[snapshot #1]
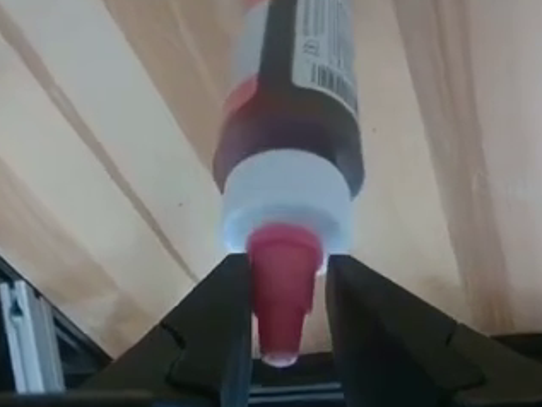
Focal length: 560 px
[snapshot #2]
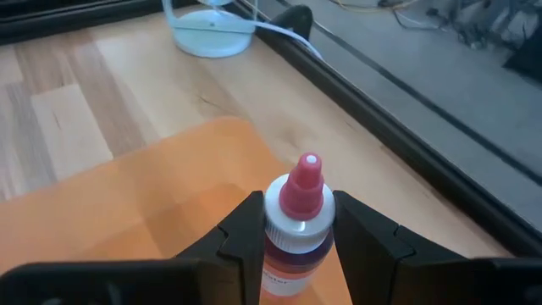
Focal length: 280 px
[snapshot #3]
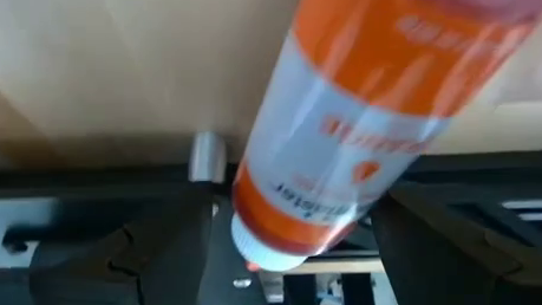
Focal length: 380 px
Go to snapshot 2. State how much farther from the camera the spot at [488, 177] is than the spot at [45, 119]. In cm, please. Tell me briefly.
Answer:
The gap is 111.6 centimeters.
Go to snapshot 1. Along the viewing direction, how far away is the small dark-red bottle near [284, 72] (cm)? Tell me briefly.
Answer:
That's 12.5 centimeters.
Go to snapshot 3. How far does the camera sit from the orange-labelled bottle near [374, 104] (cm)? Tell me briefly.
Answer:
Somewhere near 6.7 centimeters.
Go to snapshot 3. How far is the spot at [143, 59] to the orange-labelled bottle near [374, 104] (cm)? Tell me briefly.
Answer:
About 6.6 centimeters, straight-line.
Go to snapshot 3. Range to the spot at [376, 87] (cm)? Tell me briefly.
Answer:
Its depth is about 6.5 centimeters.
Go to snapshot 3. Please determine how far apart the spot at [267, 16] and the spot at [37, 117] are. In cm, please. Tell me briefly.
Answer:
They're about 8.7 centimeters apart.
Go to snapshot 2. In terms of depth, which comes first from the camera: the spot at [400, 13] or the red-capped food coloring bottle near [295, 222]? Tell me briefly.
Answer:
The red-capped food coloring bottle near [295, 222] is in front.
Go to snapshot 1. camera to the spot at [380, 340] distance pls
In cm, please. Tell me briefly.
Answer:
Maybe 7.8 centimeters.
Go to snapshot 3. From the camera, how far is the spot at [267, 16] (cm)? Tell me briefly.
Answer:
Estimated at 9.2 centimeters.
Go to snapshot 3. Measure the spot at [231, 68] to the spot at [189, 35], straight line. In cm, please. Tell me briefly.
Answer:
~1.6 centimeters
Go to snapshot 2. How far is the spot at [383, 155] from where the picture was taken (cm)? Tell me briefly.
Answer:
Approximately 27.3 centimeters.
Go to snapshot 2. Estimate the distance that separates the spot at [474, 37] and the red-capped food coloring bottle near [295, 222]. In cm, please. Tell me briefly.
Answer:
About 285.2 centimeters.
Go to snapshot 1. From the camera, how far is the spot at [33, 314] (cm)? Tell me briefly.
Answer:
It's 32.4 centimeters away.
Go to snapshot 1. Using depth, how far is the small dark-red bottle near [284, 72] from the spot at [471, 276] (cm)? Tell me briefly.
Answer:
About 18.7 centimeters apart.
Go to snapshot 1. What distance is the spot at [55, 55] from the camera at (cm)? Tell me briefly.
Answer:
Somewhere near 19.9 centimeters.
